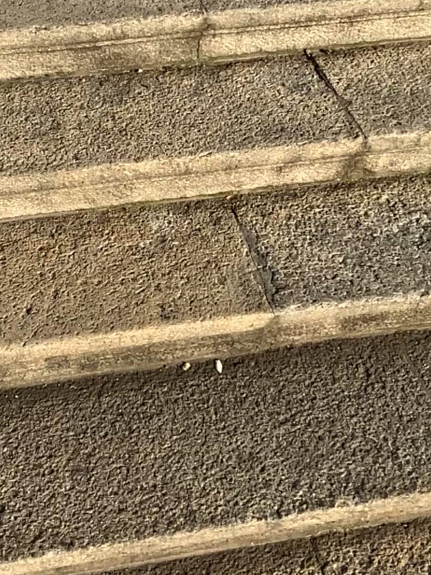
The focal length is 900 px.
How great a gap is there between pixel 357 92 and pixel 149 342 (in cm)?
72

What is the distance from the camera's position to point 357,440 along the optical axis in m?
1.57

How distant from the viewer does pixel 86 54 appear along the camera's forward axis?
1.83 metres

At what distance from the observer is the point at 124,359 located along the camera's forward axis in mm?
1602

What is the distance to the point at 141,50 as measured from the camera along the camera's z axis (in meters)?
1.84

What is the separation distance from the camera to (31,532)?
140 centimetres

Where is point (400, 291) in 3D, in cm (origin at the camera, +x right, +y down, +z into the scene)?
(33, 1, 167)

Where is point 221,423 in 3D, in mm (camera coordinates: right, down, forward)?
(10, 233, 1587)

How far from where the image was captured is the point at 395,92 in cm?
189

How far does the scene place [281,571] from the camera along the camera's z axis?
154 centimetres

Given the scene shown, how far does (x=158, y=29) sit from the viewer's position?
72.2 inches

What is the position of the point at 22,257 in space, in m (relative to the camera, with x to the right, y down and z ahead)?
(-0.36, -0.05, 1.67)

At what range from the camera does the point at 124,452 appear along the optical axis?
5.00 feet
